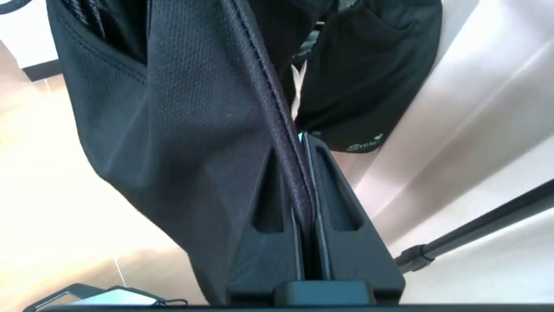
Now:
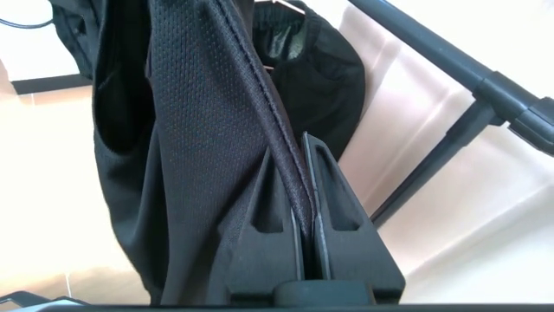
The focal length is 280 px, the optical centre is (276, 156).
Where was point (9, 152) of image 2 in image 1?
[36, 143]
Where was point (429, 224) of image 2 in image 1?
[514, 195]
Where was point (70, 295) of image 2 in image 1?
[123, 281]
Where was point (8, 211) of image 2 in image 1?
[48, 202]
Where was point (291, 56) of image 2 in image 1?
[345, 5]
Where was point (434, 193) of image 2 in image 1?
[526, 160]
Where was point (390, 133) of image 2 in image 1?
[468, 90]
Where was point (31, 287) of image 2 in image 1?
[85, 274]
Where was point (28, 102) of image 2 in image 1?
[44, 89]
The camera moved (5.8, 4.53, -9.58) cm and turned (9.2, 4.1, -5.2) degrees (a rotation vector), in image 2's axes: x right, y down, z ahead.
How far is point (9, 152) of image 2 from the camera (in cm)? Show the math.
Same point in image 1: (36, 143)
Lens distortion: too large to triangulate
Depth by eye ≈ 120.8 cm
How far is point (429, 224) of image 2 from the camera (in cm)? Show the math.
Same point in image 1: (514, 195)
Lens distortion: small
Without the rotation = (514, 195) rotated by (-9.2, -4.1, 5.2) degrees = (484, 259)
Shift in x = 484 - 429 = 55 px
Pixels from centre = 484 - 276 = 208 px
Depth = (focal length × move right - pixels from centre × move ahead) / shift = (280 × 5.8 - 208 × (-9.58)) / 55 = (1624 - (-1992.64)) / 55 = 3616.64 / 55 = 65.8 cm
